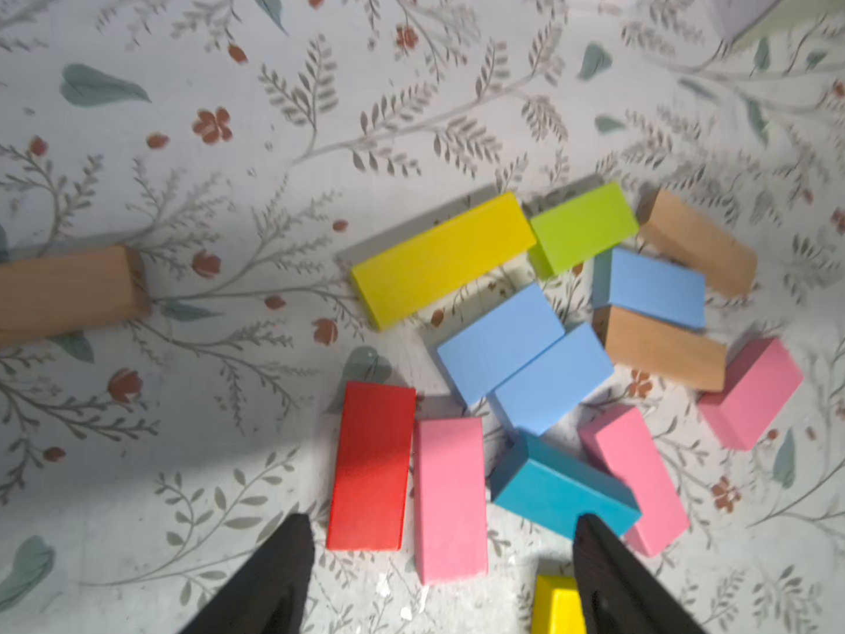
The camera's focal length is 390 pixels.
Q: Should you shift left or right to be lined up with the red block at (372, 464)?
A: Left
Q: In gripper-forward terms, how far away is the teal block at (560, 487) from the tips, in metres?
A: 0.055 metres
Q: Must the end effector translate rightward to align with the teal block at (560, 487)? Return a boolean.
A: True
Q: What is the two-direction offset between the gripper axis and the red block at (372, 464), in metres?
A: Left by 0.027 metres / down by 0.035 metres
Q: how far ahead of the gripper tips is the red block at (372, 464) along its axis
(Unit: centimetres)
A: 5.2 centimetres
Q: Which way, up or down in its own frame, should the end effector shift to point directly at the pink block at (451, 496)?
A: Down
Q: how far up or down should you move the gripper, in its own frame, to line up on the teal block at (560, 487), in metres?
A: Down by 0.051 metres
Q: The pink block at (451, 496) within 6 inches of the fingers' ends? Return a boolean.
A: True
